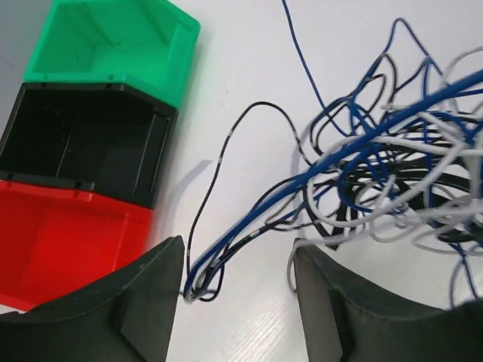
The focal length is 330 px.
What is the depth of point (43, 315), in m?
0.064
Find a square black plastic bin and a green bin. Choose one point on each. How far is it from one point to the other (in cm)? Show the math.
Square black plastic bin: pixel (94, 138), depth: about 43.3 cm
Green bin: pixel (136, 44), depth: about 44.9 cm
Difference across the image: about 14.2 cm
Depth difference = 44.9 - 43.3 = 1.6 cm
Distance = sqrt(difference across the image^2 + depth difference^2) = sqrt(14.2^2 + 1.6^2) = 14.3 cm
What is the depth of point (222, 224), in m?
0.361
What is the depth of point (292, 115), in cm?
37.5
